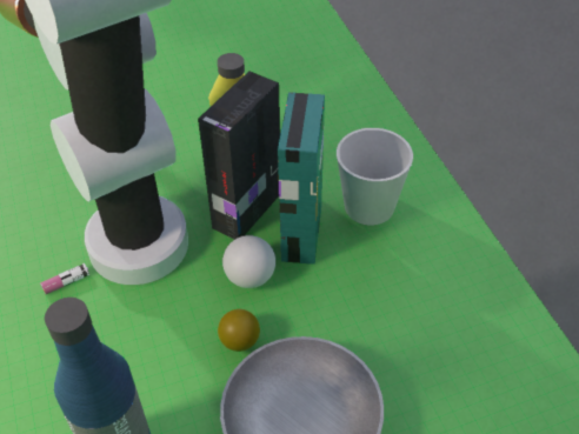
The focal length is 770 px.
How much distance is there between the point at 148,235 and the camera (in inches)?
32.70

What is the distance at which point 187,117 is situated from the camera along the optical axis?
3.388 ft

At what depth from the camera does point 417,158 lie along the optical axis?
0.977 meters

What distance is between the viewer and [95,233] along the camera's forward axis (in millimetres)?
854

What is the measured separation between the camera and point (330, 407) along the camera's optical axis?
2.445ft

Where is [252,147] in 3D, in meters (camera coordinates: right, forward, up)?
(-0.040, 0.818, 0.074)

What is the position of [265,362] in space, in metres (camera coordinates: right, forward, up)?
(-0.024, 0.760, -0.144)

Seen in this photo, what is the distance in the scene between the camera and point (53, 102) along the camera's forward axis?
3.458ft

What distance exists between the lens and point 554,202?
2.078 metres

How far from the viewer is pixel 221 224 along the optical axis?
34.73 inches

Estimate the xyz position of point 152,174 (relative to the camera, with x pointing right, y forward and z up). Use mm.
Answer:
(-140, 790, 43)

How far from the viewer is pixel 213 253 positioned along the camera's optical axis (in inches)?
34.56

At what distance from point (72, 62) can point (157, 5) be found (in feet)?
0.299

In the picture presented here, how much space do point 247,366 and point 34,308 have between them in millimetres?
250

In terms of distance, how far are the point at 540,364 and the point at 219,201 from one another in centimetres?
38.1
